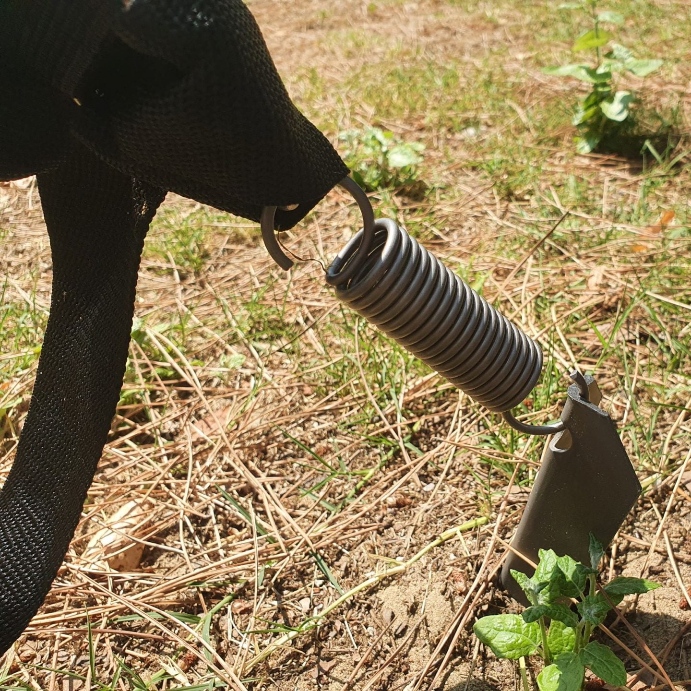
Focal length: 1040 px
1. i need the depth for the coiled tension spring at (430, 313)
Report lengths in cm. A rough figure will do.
33 cm
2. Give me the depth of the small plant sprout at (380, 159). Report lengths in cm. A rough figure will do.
67 cm
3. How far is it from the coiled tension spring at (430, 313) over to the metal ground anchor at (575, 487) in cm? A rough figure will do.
9 cm
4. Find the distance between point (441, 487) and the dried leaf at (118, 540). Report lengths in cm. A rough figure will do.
13 cm
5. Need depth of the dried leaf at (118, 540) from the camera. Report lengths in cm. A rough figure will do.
43 cm
